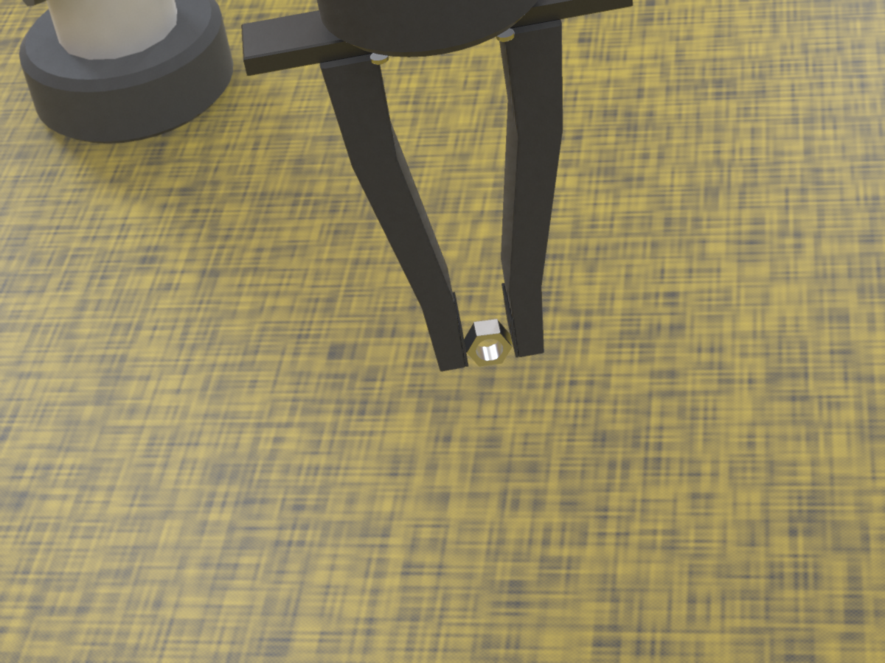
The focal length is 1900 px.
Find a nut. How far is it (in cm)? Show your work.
Pixel: (486, 333)
Endpoints: (465, 345), (510, 339)
Apparent span = √((510 - 465)² + (345 - 339)²) = 45 px
Actual span ≈ 1.4 cm
Distance = focal length × actual span / apparent span = 1900 × 1.4 / 45 = 59.1 cm
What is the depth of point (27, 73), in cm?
86.0
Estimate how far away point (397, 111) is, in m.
0.853
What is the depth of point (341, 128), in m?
0.529
